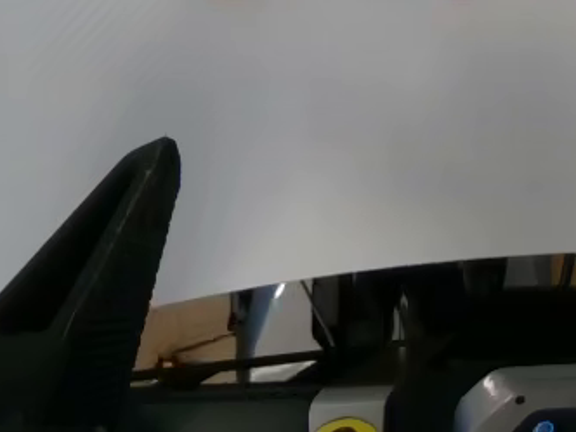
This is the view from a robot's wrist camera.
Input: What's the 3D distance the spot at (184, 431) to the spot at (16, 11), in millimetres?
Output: 274 mm
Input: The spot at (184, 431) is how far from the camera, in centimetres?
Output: 38.9 cm
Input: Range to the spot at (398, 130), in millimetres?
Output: 314 mm
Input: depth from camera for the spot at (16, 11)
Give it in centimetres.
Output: 28.7 cm
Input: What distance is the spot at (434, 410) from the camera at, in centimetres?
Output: 39.7 cm
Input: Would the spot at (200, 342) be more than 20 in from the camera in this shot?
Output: nope
